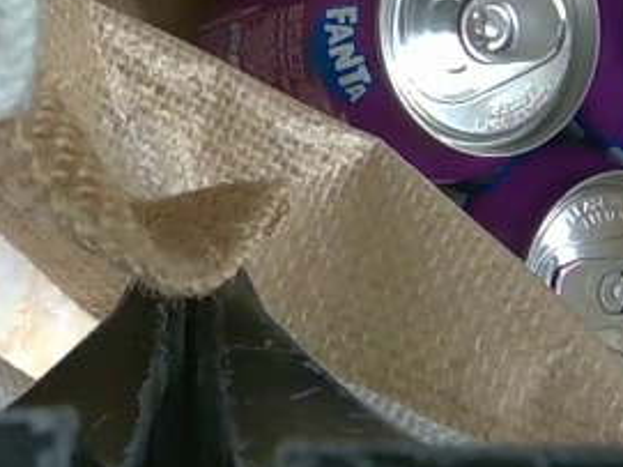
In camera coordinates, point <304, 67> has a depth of 19 centimetres.
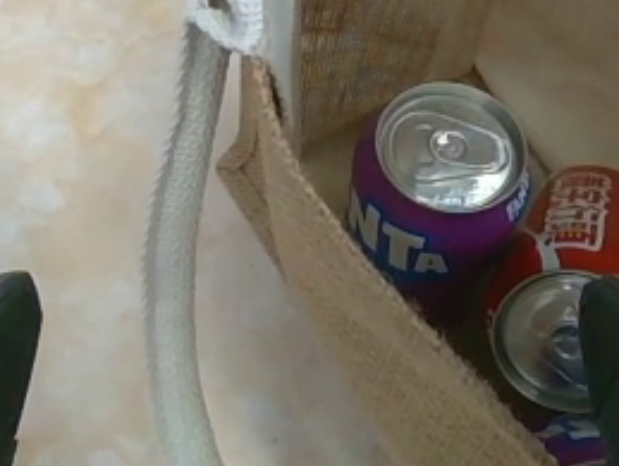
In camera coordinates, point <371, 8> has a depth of 33 centimetres.
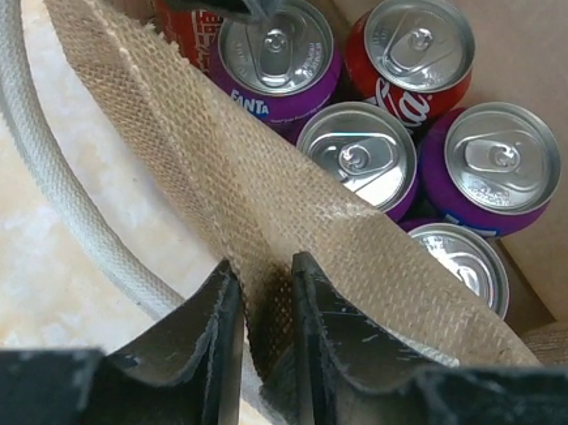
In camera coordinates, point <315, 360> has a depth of 7 centimetres.
